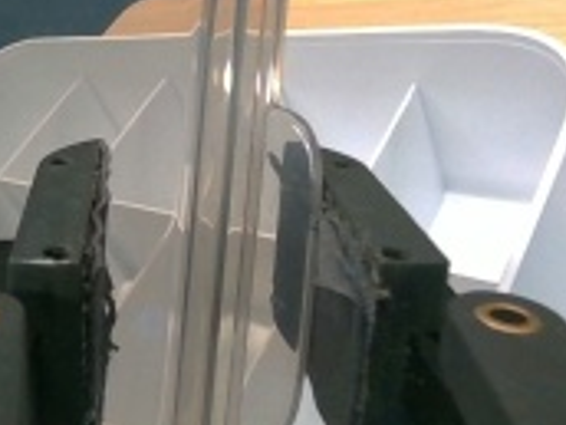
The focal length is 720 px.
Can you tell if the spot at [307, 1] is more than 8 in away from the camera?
Yes.
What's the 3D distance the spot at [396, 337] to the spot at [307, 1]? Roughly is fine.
~17 in.
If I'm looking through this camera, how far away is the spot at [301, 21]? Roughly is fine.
~18 in.
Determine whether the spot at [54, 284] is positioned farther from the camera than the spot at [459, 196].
No.
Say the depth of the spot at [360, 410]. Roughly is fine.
~3 in.
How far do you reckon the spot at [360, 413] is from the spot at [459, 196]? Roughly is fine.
~9 in.
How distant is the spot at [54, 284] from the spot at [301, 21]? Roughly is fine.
~16 in.
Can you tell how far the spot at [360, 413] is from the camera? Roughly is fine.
~3 in.
